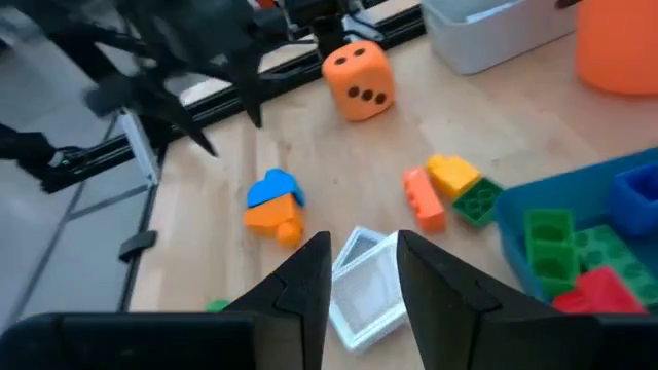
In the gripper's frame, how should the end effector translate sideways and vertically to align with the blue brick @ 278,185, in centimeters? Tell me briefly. Go 7.6 cm to the left and 8.7 cm down.
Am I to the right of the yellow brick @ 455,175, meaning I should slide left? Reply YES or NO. NO
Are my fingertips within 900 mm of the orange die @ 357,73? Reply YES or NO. YES
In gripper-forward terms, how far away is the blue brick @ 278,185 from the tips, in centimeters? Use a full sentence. The along-axis distance from the fingertips to the blue brick @ 278,185 works out to 28.9 cm.
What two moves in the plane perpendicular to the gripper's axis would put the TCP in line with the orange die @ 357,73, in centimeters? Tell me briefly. It's 2.3 cm to the right and 4.3 cm up.
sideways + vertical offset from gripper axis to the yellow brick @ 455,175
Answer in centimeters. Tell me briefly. Move 11.5 cm to the right and 5.0 cm down.
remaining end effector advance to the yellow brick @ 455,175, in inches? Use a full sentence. Along where the gripper points, the separation between its tips and the yellow brick @ 455,175 is 8.6 in.
